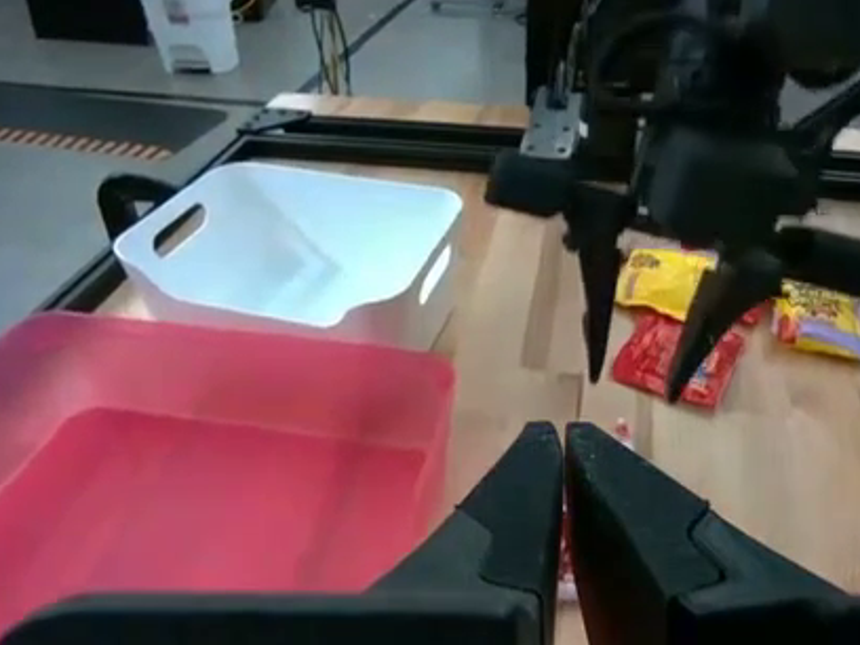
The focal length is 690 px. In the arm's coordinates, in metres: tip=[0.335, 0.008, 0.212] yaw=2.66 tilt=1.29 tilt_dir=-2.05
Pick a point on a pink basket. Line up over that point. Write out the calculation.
Pink basket: at (142, 454)
Spot straight below the gripper: below the picture
Offset right in the picture ≈ -0.215 m
Offset up in the picture ≈ 0.198 m
Picture right, in the arm's axes = (cos(yaw), sin(yaw)) = (cos(2.66), sin(2.66)) = (-0.886, 0.463)
Picture up, in the arm's axes = (-sin(yaw), cos(yaw)) = (-0.463, -0.886)
Move = offset right × picture right + offset up × picture up = -0.215 × (-0.886, 0.463) + 0.198 × (-0.463, -0.886) = (0.099, -0.275) m
New position = tip + move = (0.335, 0.008) + (0.099, -0.275) = (0.434, -0.267) m
Distance to move = √(0.099² + (-0.275)²) = 0.292 m
Lined up to begin with (within 0.02 m)? 0.292 ≥ 0.02, so no
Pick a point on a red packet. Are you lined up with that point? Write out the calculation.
Red packet: at (643, 359)
Spot straight below the gripper: below the picture
Offset right in the picture ≈ 0.087 m
Offset up in the picture ≈ 0.282 m
Picture right, in the arm's axes = (cos(yaw), sin(yaw)) = (cos(2.66), sin(2.66)) = (-0.886, 0.463)
Picture up, in the arm's axes = (-sin(yaw), cos(yaw)) = (-0.463, -0.886)
Move = offset right × picture right + offset up × picture up = 0.087 × (-0.886, 0.463) + 0.282 × (-0.463, -0.886) = (-0.208, -0.210) m
New position = tip + move = (0.335, 0.008) + (-0.208, -0.210) = (0.127, -0.202) m
Distance to move = √((-0.208)² + (-0.210)²) = 0.296 m
Lined up (within 0.02 m)? 0.296 ≥ 0.02, so no
